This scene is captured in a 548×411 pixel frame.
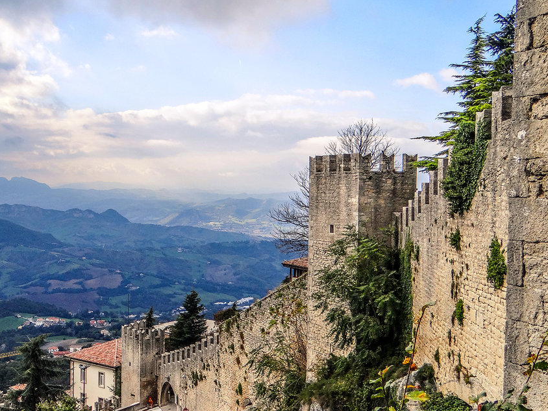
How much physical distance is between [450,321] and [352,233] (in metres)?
5.63

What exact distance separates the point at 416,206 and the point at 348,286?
363 cm

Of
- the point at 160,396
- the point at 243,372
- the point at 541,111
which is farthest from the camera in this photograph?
the point at 160,396

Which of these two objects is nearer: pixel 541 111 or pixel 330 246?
pixel 541 111

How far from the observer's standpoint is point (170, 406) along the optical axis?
34.3 m

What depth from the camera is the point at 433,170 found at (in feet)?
40.6

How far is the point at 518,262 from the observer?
376cm

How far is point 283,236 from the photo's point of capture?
1239 inches

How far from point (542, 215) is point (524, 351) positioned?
42.8 inches

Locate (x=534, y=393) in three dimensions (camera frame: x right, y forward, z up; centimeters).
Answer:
(201, 360, -145)

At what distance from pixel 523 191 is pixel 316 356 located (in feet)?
48.1

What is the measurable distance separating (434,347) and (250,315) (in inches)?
505

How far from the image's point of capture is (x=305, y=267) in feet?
88.9

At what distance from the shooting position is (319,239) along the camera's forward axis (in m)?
16.9

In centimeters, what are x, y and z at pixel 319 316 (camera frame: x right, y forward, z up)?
(168, 1711, -413)

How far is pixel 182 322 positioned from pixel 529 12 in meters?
40.1

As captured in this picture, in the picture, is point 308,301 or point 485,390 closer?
point 485,390

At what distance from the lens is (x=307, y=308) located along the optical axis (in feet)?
59.3

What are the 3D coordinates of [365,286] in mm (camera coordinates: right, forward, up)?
(2930, 14821, -2586)

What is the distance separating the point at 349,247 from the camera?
51.3 feet

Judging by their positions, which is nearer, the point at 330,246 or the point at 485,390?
the point at 485,390

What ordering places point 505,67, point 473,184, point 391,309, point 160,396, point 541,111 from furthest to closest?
1. point 160,396
2. point 505,67
3. point 391,309
4. point 473,184
5. point 541,111

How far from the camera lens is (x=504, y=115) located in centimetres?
749
